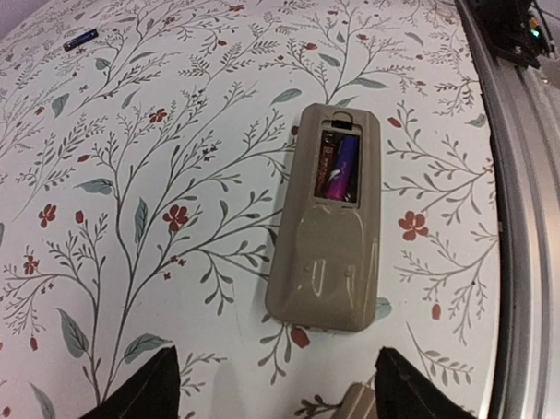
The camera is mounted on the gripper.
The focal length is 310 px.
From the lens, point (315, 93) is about 21.7 cm away.
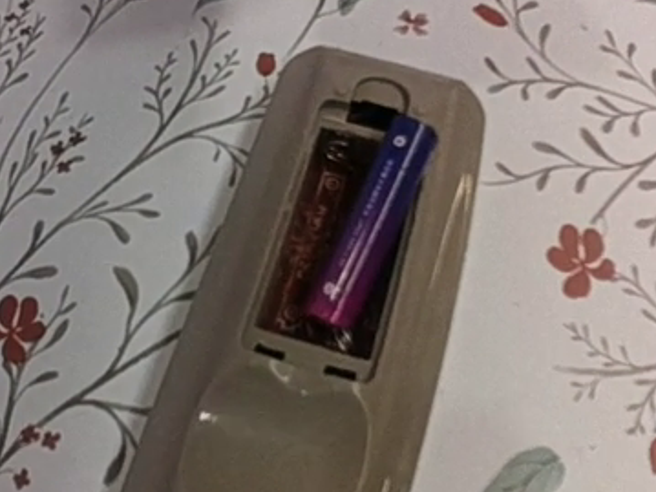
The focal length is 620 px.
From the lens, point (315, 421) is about 10.1 cm away.
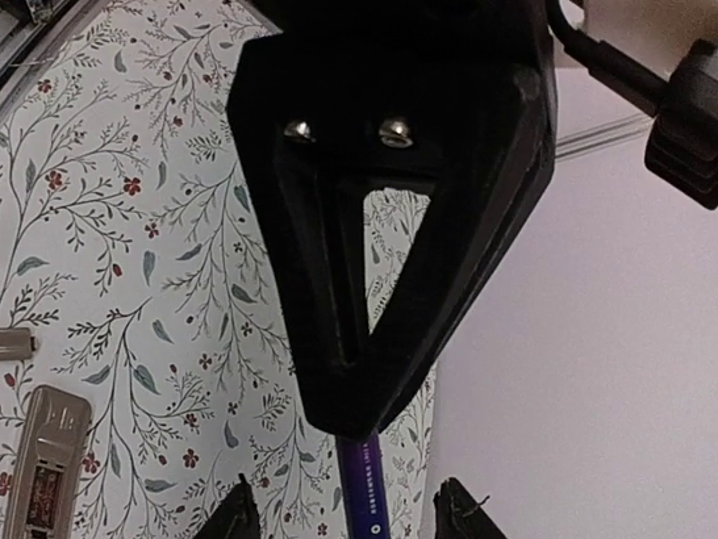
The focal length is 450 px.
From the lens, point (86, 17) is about 34.8 cm away.
